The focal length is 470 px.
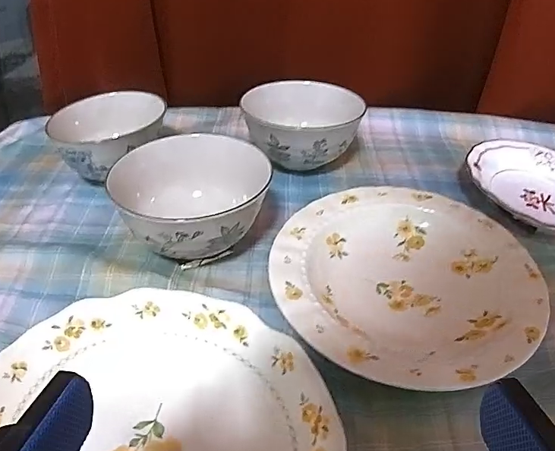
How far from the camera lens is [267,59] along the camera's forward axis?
58.2 centimetres

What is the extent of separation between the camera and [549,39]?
20.44 inches

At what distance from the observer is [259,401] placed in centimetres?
25.8

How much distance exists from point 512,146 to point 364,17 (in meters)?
0.241

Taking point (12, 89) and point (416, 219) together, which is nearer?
point (416, 219)

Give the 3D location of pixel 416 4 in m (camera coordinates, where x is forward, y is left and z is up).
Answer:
(0.525, -0.173, 0.279)

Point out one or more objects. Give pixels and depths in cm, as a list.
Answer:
- small purple-rimmed dish [541, 197]: 46.1 cm
- round yellow-flower plate [408, 288]: 34.8 cm

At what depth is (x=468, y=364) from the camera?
0.256m

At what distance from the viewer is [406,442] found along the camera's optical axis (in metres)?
0.252

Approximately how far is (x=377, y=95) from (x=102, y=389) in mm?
512

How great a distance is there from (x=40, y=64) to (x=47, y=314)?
43.9cm

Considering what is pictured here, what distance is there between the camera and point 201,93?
61.0cm

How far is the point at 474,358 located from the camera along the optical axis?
0.859 ft

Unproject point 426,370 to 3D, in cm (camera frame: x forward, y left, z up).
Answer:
(25.4, -8.7, -8.4)

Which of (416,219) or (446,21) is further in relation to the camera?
(446,21)

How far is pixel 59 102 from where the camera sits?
62.8 centimetres

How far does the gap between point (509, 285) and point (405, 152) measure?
245 mm
